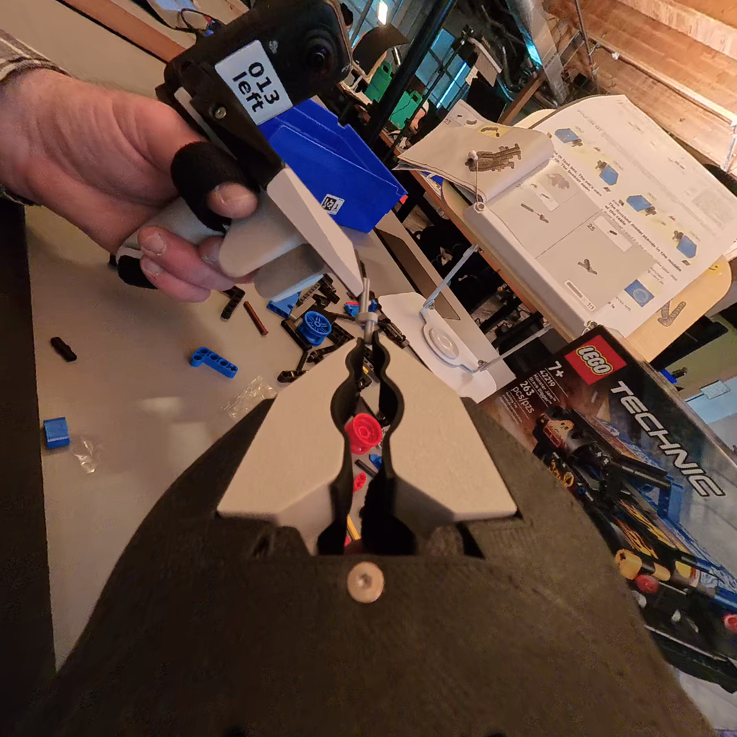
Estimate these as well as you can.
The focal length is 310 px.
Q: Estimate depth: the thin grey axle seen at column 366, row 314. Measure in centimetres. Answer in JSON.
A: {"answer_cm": 14.5}
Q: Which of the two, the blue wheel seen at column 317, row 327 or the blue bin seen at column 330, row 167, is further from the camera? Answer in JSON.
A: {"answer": "blue bin"}
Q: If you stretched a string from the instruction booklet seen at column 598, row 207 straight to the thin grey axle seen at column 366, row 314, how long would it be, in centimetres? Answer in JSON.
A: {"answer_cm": 42.5}
